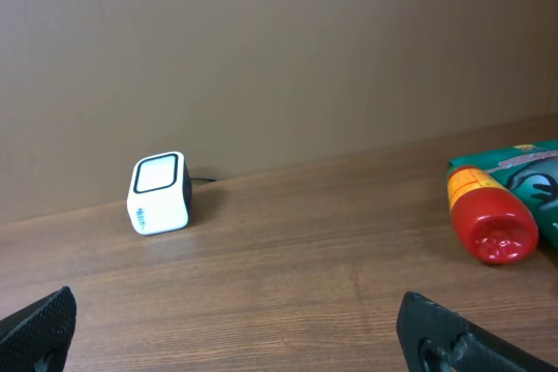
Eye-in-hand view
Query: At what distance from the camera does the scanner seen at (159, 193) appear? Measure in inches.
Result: ~19.8 in.
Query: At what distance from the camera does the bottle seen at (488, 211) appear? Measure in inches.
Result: ~11.8 in.
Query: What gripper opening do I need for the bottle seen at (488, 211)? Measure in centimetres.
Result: ~6.5 cm.
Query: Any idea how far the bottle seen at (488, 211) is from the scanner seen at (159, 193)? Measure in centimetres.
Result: ~39.8 cm.
